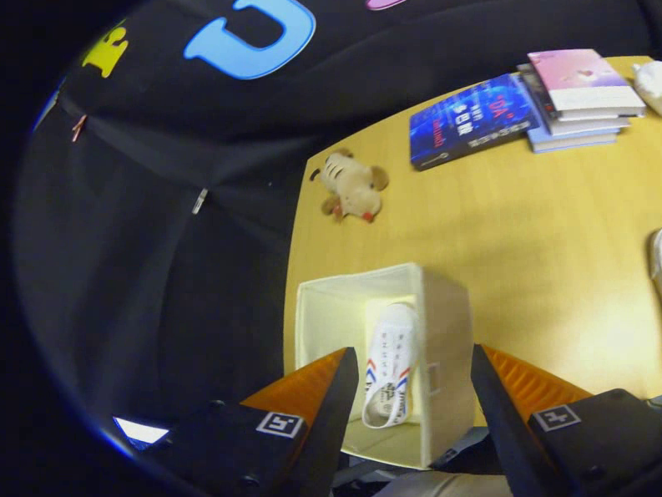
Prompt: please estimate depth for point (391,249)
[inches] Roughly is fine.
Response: 20 in.

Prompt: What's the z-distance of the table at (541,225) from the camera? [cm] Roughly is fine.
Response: I'd say 31 cm.

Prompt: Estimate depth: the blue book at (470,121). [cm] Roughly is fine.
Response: I'd say 40 cm.

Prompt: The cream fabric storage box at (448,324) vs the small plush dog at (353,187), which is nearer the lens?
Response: That would be the cream fabric storage box.

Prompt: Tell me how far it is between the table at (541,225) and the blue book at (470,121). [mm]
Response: I'd say 257 mm.

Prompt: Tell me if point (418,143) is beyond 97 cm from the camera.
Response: no

